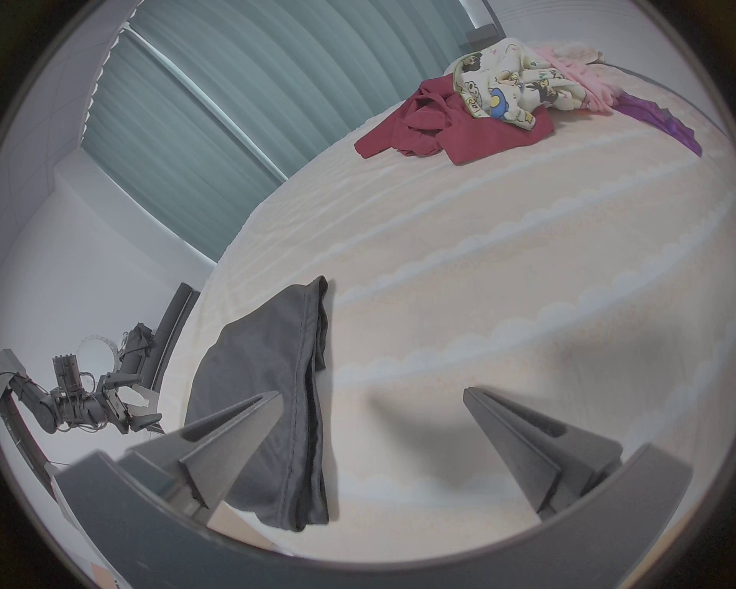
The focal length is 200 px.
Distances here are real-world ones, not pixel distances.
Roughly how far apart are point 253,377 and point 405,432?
0.508 feet

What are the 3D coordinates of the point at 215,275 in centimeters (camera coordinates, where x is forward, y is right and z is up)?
(79.4, -71.4, 9.0)

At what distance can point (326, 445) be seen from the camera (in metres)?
0.12

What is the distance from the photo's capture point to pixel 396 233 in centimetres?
19.9

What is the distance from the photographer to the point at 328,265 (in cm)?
24.0

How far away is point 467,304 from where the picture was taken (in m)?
0.12

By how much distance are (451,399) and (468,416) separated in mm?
13

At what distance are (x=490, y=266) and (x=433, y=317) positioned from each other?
54mm

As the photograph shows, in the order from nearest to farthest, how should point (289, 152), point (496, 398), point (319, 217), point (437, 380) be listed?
point (496, 398), point (437, 380), point (319, 217), point (289, 152)

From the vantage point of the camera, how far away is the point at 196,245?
1878 millimetres

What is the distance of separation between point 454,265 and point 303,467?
178mm

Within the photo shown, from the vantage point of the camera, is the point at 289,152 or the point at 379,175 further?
the point at 289,152

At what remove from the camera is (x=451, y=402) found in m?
0.10

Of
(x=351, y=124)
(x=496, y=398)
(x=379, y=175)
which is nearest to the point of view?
(x=496, y=398)

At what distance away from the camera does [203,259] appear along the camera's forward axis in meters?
1.98

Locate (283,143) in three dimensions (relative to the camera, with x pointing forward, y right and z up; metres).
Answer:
(1.201, -0.626, 1.133)

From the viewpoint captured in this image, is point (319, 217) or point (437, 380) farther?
point (319, 217)

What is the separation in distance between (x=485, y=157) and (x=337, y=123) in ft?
4.72

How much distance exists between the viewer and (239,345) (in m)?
0.22

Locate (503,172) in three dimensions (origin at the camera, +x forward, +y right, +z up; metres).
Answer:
(0.158, 0.139, 0.125)

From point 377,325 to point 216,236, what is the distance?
2.46 metres

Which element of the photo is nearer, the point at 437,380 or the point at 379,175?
the point at 437,380

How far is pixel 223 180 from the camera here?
1352mm
